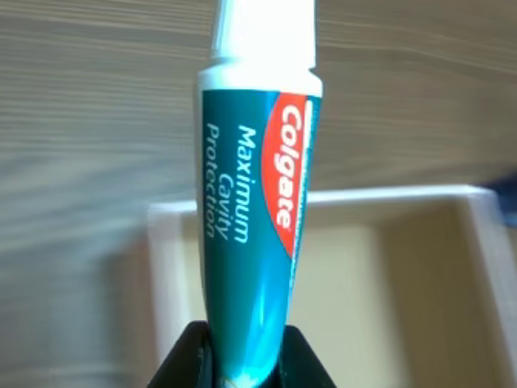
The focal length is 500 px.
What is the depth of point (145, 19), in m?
0.349
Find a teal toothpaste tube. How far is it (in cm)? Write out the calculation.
Pixel: (257, 103)
Opposite edges: (197, 191), (305, 196)
Apparent size = √((305 − 197)² + (196 − 191)²) = 108 px
True size ≈ 1.7 cm
Distance from the camera = focal length × true size / apparent size = 500 × 1.7 / 108 = 7.9 cm
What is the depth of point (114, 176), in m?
0.308
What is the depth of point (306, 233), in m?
0.345
